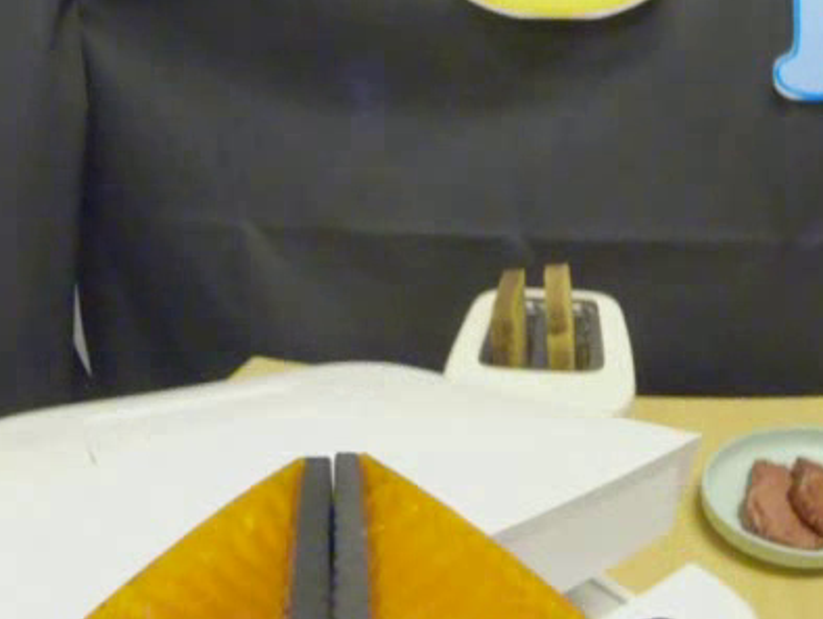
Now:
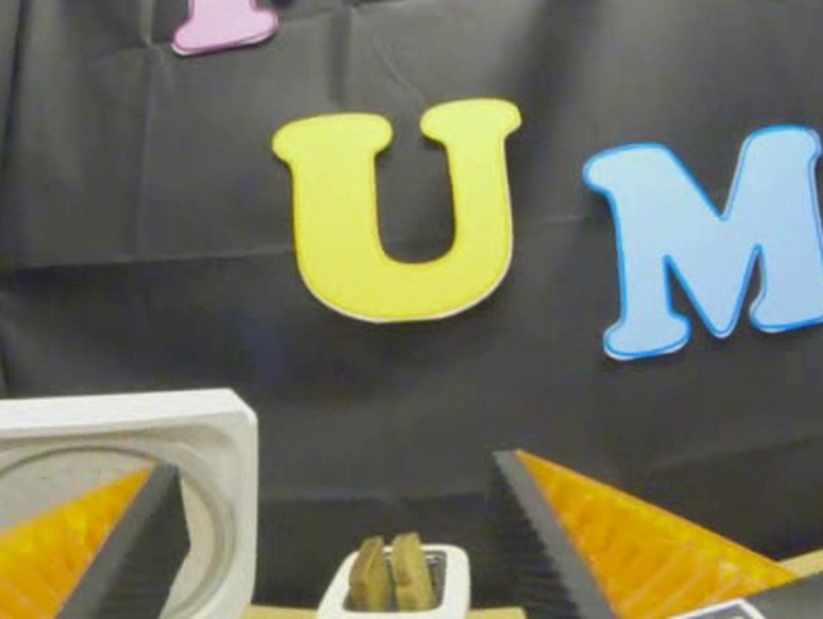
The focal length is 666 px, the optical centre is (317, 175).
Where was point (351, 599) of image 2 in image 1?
[489, 348]
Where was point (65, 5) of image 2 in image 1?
out of view
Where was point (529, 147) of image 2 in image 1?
out of view
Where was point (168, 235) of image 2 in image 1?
out of view
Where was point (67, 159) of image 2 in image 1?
out of view
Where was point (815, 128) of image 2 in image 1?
out of view
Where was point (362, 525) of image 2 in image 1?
[496, 260]
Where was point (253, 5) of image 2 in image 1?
out of view
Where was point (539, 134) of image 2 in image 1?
out of view
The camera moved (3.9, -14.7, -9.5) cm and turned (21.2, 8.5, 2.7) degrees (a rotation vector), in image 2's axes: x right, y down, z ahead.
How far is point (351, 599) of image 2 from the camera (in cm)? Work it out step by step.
In image 1: (489, 348)
Lens distortion: too large to triangulate
Estimated depth ≈ 53.3 cm
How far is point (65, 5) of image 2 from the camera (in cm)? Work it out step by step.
In image 1: out of view, so can't triangulate
Estimated depth ≈ 127.4 cm
